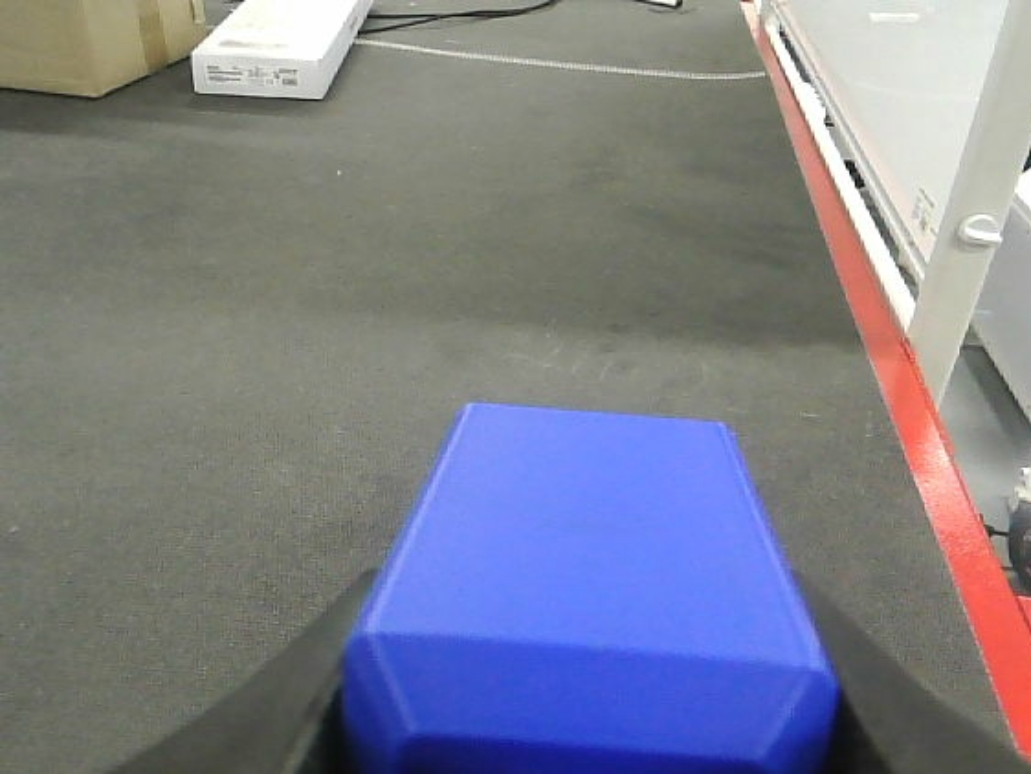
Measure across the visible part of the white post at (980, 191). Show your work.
Real span ≈ 3.5 cm
Opposite edges: (957, 184), (1009, 201)
Span in the image = √((1009 - 957)² + (201 - 184)²) = 55 px
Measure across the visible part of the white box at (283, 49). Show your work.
Real span ≈ 18.9 cm
Opposite edges: (197, 49), (349, 49)
Span in the image = 349 - 197 = 152 px
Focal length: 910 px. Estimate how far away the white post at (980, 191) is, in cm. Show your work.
Distance from the camera = focal length · real span / span in the image = 910 · 3.5 / 55 = 57.9 cm
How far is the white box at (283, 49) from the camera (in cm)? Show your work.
Distance from the camera = focal length · real span / span in the image = 910 · 18.9 / 152 = 113.2 cm
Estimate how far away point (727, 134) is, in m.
1.035
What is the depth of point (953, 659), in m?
0.415
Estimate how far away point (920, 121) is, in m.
0.741
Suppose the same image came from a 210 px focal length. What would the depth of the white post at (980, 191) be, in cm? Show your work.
Distance from the camera = focal length · real span / span in the image = 210 · 3.5 / 55 = 13.4 cm
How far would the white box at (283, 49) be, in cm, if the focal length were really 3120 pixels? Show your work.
Distance from the camera = focal length · real span / span in the image = 3120 · 18.9 / 152 = 387.9 cm
